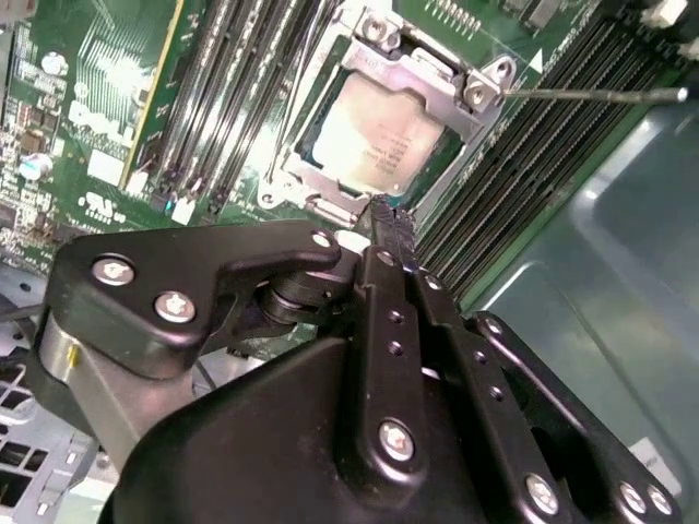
1. Find the distance between the small flat square cpu seen at (x=378, y=137) and the camera.
The small flat square cpu seen at (x=378, y=137) sits about 171 millimeters away.
2. Estimate, in the real 3D scene, the distance from pixel (x=348, y=466) to the small flat square cpu seen at (x=378, y=137).
The distance is about 136 millimeters.
3. Work out how far the cpu cover seen at (x=431, y=72) is from pixel (x=684, y=399).
roughly 130 millimeters
4. depth of the cpu cover seen at (x=431, y=72)
The camera is 154 millimeters from the cpu cover seen at (x=431, y=72).
5. Find the depth of pixel (x=602, y=139).
179 millimeters from the camera.
6. How far off is pixel (x=518, y=73) from whoever took this picture?
Somewhere near 167 millimeters.
7. From the camera's viewpoint, is pixel (x=666, y=502) closer in than pixel (x=684, y=399)? Reply YES or NO.
YES.
